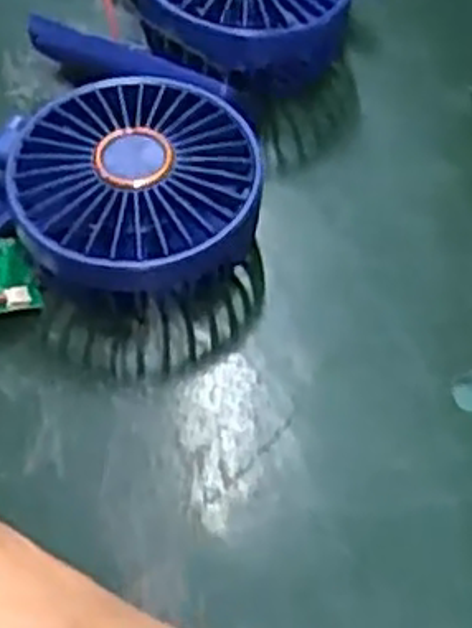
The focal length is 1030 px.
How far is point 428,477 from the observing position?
33.9 centimetres

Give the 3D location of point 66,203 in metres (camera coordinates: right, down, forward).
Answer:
(-0.057, -0.038, 0.352)

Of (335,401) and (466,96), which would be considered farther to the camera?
(466,96)

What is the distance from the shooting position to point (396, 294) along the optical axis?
1.260ft

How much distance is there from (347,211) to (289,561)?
0.492 feet

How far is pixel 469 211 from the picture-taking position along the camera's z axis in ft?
1.331

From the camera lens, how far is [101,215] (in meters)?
0.354

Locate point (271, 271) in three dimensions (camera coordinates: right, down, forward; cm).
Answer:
(1.3, -1.6, 38.7)

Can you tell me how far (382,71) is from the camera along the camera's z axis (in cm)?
46.8

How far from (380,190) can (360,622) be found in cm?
18.0

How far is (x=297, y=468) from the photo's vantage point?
342 millimetres

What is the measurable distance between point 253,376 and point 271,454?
0.030 metres

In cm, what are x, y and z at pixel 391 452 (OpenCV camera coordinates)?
(5.2, 4.6, 34.3)

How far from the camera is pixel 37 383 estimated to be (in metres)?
0.361

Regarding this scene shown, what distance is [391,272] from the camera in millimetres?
390

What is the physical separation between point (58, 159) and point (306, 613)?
0.561 ft

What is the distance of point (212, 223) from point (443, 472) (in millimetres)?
113

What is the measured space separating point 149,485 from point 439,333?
0.387 feet

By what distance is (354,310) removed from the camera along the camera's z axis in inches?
14.99
